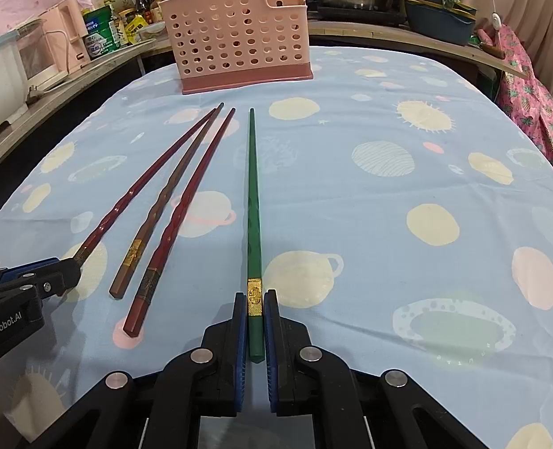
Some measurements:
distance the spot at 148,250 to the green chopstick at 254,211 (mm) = 70
